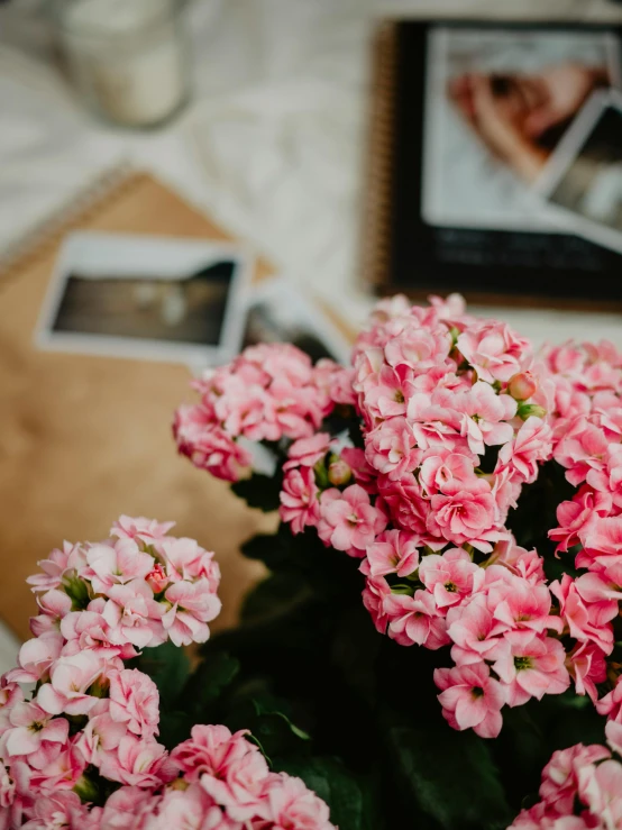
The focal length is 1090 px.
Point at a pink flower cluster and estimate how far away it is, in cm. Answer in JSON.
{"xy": [442, 500], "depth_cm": 30.6}
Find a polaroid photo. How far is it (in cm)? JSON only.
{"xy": [146, 299], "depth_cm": 55.4}
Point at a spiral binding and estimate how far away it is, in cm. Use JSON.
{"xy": [381, 161], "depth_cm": 57.6}
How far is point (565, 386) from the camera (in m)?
0.337
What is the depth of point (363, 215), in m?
0.576
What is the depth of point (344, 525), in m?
0.320
